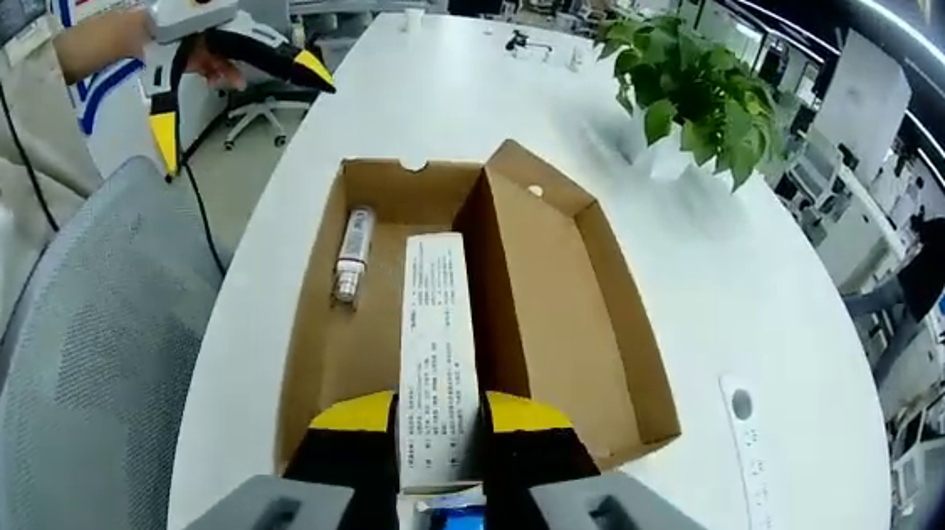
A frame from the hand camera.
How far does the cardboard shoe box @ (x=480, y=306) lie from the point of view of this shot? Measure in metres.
Approximately 0.322 m.
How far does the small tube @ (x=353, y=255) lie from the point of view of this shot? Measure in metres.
Approximately 0.341 m.
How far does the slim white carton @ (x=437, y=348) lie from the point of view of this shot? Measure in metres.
Approximately 0.128 m.
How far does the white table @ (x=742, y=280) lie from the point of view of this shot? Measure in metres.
Approximately 0.408 m.
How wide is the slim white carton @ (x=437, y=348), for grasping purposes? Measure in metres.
Approximately 0.027 m.
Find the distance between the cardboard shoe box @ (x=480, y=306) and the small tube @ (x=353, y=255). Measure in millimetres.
Approximately 132 mm.
